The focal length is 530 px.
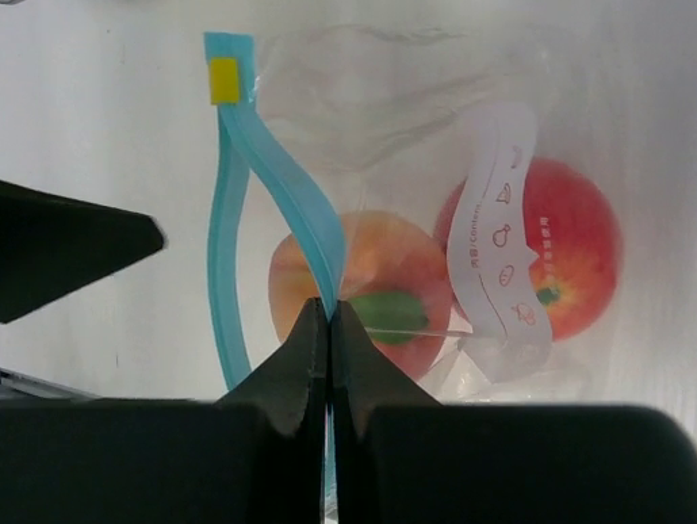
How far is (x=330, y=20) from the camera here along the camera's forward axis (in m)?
0.329

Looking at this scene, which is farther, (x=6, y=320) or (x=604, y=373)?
(x=604, y=373)

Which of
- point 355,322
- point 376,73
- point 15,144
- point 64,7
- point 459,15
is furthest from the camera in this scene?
point 15,144

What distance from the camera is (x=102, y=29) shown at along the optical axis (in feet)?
1.478

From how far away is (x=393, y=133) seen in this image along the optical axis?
316 mm

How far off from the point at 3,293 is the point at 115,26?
348 millimetres

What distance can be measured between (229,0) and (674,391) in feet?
1.199

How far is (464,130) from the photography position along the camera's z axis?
0.293 meters

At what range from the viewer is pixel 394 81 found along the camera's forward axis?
31.2cm

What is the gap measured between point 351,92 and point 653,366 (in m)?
0.224

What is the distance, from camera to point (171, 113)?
0.418 metres

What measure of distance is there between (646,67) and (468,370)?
17.5 centimetres

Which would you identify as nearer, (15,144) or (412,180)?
(412,180)

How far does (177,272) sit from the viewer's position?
438 millimetres

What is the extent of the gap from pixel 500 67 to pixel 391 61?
0.065 metres

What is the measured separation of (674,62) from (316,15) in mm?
206

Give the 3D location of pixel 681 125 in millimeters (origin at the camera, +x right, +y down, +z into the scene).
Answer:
(151, -62, 240)

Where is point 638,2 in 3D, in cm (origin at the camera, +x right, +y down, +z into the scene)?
(13.4, -12.0, 24.2)

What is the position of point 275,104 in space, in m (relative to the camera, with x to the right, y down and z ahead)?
(-0.050, -0.108, 0.358)

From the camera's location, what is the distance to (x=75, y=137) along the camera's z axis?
49.3 centimetres

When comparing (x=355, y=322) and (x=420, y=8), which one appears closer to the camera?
(x=355, y=322)

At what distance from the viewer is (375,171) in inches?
12.82

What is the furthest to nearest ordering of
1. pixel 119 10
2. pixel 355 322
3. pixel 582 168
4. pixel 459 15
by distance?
pixel 119 10 > pixel 459 15 > pixel 582 168 > pixel 355 322
